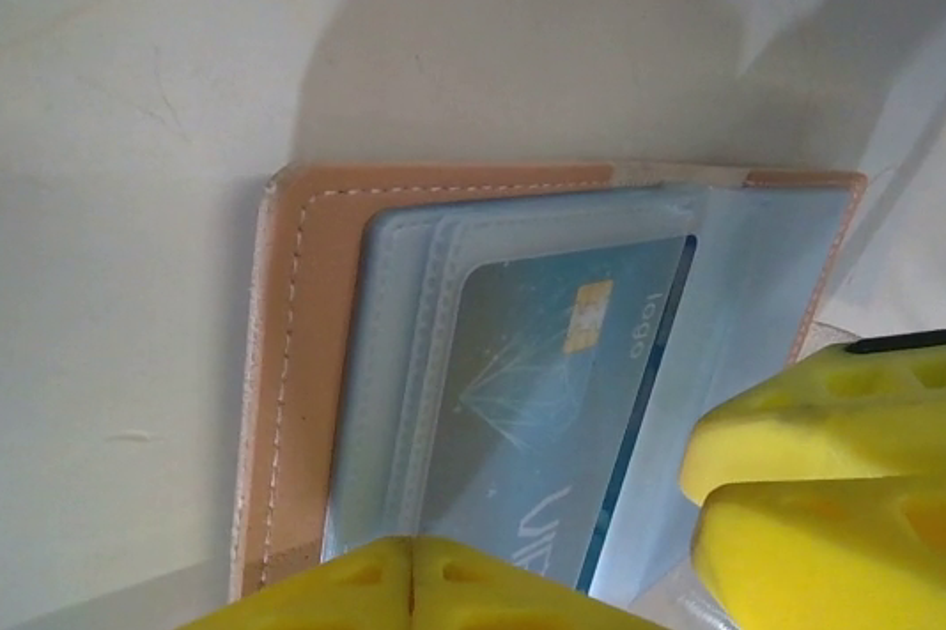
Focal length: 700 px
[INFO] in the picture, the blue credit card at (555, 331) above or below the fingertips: above
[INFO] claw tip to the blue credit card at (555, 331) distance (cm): 3.9
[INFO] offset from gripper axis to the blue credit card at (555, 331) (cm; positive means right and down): (2.1, -2.5)
